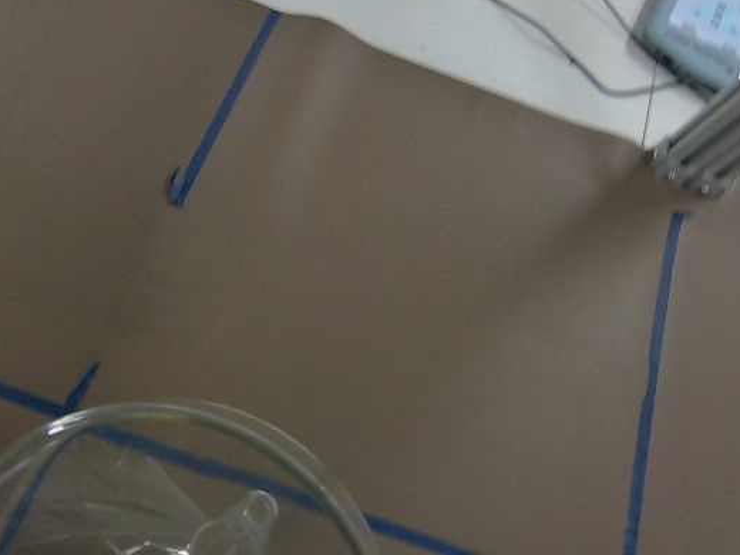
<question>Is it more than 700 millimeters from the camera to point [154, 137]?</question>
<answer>nope</answer>
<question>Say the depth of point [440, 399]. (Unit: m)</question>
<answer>I'd estimate 0.501 meters.</answer>
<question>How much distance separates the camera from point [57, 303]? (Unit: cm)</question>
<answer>Estimated at 46.1 centimeters.</answer>
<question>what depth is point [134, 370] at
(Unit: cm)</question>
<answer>Roughly 45.5 centimeters from the viewpoint.</answer>
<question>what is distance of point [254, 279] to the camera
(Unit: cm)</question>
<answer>Around 50.2 centimeters.</answer>
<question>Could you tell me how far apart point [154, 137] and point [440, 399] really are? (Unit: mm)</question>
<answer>308 millimeters or so.</answer>
